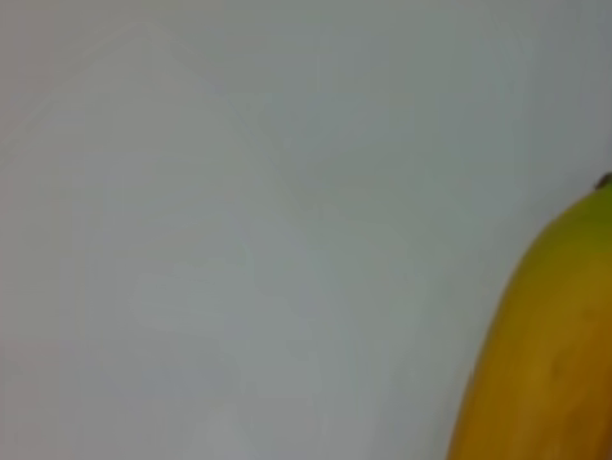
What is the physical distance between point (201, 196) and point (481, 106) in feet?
0.333

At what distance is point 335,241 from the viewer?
0.254 m

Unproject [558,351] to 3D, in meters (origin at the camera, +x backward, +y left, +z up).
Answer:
(-0.191, -0.061, -0.029)

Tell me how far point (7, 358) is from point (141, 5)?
5.92 inches

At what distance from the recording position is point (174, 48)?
310mm

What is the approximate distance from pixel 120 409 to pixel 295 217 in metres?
0.087

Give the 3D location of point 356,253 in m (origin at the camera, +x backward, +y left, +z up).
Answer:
(-0.249, -0.016, -0.007)

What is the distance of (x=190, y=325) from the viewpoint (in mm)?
263

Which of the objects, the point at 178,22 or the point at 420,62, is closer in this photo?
the point at 420,62

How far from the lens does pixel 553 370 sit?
0.190 meters

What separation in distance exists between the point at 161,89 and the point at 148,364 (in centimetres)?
10.8

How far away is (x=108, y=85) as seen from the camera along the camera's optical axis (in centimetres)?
31.7

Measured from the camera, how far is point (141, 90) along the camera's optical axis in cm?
30.9

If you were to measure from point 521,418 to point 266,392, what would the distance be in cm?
8.5

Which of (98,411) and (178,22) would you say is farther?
(178,22)

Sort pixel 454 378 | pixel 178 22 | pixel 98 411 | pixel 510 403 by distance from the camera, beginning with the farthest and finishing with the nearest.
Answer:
pixel 178 22, pixel 98 411, pixel 454 378, pixel 510 403

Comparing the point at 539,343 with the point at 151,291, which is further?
the point at 151,291

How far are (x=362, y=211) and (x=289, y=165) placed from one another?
34 millimetres

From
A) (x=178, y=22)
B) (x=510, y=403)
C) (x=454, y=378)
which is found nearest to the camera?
(x=510, y=403)

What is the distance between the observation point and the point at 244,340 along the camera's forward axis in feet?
0.833

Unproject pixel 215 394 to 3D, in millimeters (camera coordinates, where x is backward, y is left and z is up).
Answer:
(-251, 29, -53)

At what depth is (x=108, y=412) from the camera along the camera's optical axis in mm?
263

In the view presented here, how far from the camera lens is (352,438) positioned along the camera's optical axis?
0.752 feet
